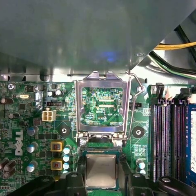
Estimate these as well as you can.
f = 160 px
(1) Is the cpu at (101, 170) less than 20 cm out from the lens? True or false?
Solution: True.
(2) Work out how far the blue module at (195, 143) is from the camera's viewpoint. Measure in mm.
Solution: Looks like 142 mm.
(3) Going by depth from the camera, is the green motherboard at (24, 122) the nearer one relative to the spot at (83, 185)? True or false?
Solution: False.
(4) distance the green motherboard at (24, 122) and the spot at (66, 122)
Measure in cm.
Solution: 4.3 cm
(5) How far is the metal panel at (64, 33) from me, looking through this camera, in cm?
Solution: It's roughly 7.0 cm from the lens.
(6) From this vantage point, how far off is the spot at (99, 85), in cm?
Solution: Approximately 14.1 cm.
